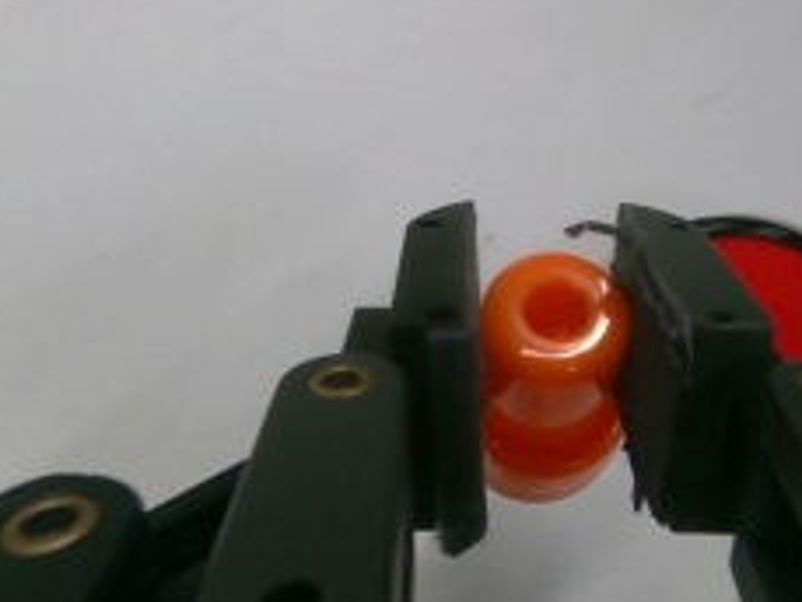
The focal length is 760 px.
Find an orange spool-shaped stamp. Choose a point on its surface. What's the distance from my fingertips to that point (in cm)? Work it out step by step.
Where the fingertips would meet: at (527, 310), depth ≈ 10.8 cm
Orange spool-shaped stamp: at (558, 323), depth ≈ 10.5 cm
Ahead = object depth − fingertip depth = 10.5 − 10.8 = -0.3 cm
Right of the fingertips ≈ 0.4 cm
Down from the fingertips ≈ 0.2 cm
Total distance = √(ahead² + right² + down²) = √((-0.3)² + 0.4² + 0.2²) = 0.5 cm
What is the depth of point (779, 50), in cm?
24.1
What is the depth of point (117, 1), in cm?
20.9
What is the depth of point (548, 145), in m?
0.204
